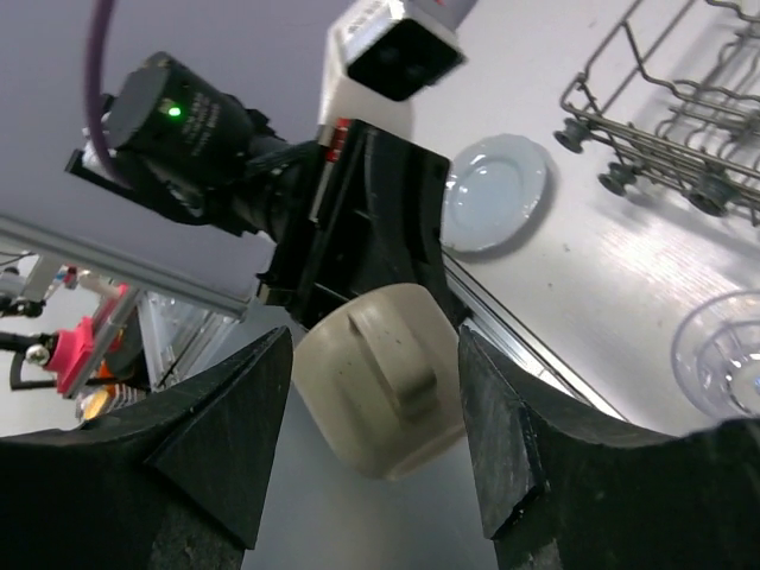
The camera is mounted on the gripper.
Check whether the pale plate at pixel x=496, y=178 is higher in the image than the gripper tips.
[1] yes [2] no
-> 1
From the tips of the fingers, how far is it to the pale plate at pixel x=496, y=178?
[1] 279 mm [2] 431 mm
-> 2
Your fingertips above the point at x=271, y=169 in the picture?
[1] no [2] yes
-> 1
